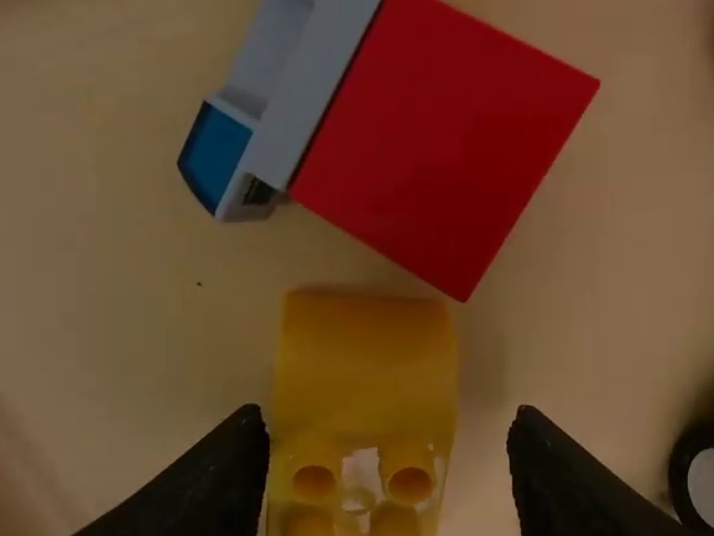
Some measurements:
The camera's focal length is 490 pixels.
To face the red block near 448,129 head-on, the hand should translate 0.8 cm right and 6.0 cm up.
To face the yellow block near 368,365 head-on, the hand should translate 0.3 cm left and 1.9 cm up.
